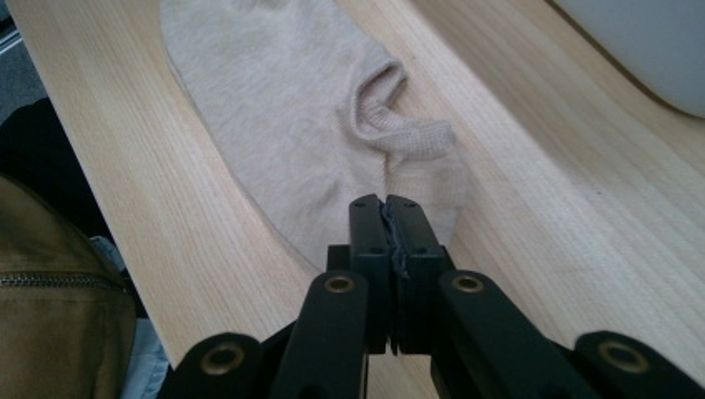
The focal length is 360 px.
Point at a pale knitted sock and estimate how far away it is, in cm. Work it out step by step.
Pixel: (290, 78)
Edge pixels: (234, 176), (388, 54)
Size in pixels = √((388 - 234)² + (176 - 54)²) = 196 px
Actual size ≈ 8.8 cm
Depth = focal length · actual size / size in pixels = 360 · 8.8 / 196 = 16.2 cm
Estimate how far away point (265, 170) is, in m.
0.161
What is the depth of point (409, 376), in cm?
13.5
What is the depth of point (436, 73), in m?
0.159
